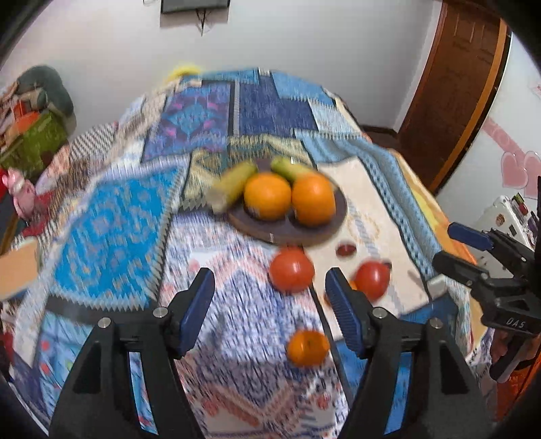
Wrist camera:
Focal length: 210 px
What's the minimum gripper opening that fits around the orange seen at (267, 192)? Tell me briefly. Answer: Approximately 6.0 cm.
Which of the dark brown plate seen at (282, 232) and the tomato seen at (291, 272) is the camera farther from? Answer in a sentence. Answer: That would be the dark brown plate.
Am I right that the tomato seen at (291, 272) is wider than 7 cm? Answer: no
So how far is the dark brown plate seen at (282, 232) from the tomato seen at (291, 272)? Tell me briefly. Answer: roughly 7.4 cm
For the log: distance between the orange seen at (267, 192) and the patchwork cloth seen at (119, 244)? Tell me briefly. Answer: Roughly 21.2 cm.
